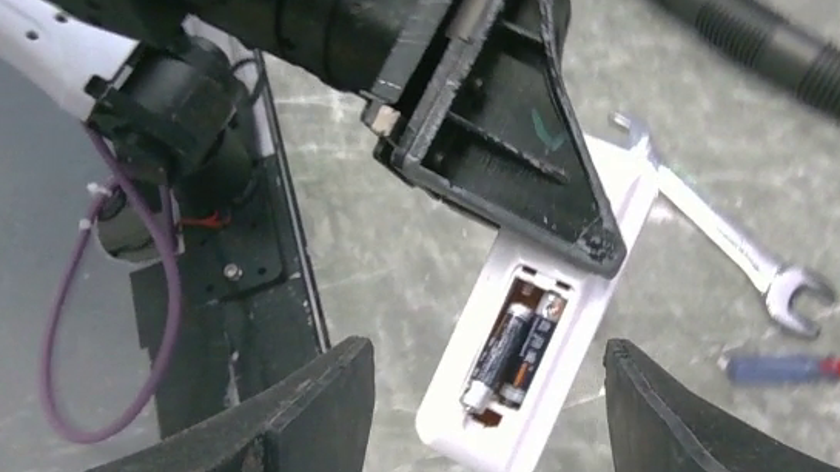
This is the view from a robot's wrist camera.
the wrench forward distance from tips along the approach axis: 21.7 cm
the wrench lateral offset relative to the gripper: right 19.8 cm
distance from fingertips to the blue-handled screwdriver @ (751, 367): 34.4 cm
